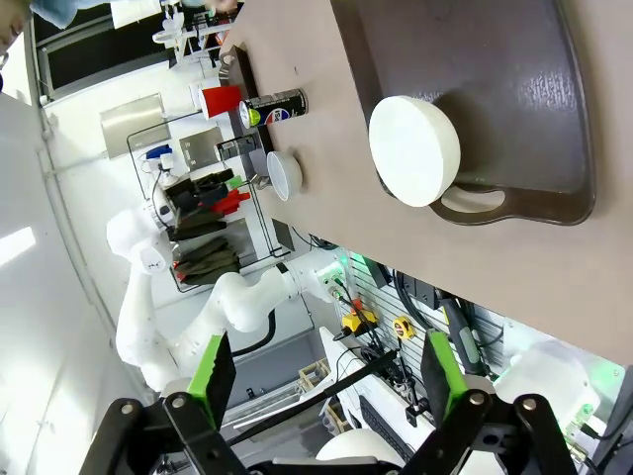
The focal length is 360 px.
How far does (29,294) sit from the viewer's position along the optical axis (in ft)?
6.834

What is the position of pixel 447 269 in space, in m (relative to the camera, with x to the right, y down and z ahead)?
(0.159, 0.031, 0.435)

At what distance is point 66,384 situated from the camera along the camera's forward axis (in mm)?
2161

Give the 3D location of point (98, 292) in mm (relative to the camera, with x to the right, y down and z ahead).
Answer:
(-2408, 509, 3343)

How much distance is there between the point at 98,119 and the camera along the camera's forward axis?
3007mm

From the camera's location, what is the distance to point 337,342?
1284 mm

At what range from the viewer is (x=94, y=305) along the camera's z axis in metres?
3.251

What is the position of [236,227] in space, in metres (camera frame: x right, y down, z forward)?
(-1.060, -0.227, 4.414)

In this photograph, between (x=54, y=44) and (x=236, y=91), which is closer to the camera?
(x=236, y=91)

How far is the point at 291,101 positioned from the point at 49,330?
2.814 m

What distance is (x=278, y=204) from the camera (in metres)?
1.025

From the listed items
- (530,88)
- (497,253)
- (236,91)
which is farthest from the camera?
(236,91)

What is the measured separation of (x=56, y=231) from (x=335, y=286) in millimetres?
3159

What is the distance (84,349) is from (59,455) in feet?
3.933

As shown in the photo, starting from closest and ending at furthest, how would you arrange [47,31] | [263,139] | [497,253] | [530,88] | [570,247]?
[530,88] < [570,247] < [497,253] < [263,139] < [47,31]

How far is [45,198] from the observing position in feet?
8.893

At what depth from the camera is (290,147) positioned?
2.515 feet

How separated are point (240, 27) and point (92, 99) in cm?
318.5

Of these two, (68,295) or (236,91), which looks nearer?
(236,91)

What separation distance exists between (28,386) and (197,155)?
108.23 inches

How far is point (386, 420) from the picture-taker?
1086mm

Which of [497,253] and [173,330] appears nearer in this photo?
[497,253]

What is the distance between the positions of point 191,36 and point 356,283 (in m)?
2.367
